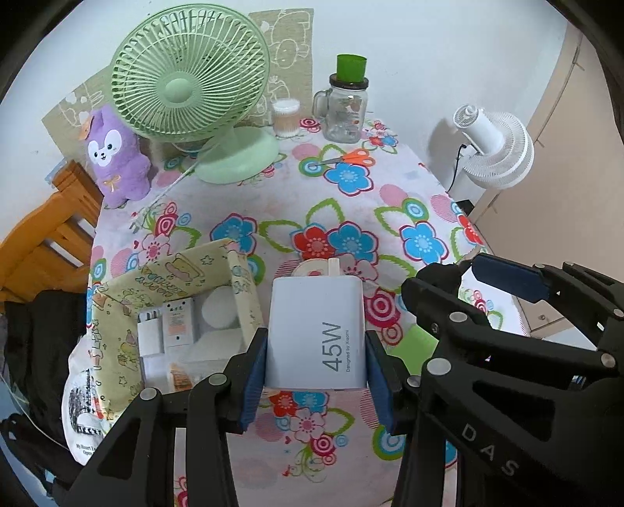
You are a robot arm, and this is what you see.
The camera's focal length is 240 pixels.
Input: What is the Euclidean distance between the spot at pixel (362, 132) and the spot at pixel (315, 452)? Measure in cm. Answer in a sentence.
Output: The real-world distance between the spot at pixel (362, 132) and the spot at pixel (315, 452) is approximately 58.8 cm.
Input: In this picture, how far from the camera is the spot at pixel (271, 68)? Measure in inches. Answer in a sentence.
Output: Along the camera's viewing axis, the spot at pixel (271, 68) is 13.9 in out.
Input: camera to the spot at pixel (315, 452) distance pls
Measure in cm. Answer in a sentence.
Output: The spot at pixel (315, 452) lies at roughly 22.3 cm from the camera.
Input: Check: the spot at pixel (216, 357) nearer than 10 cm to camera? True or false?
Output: False.
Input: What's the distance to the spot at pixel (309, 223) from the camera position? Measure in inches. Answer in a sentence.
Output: The camera sees the spot at pixel (309, 223) at a depth of 13.9 in.
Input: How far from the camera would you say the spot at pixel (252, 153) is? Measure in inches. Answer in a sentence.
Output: The distance between the lens and the spot at pixel (252, 153) is 15.7 in.
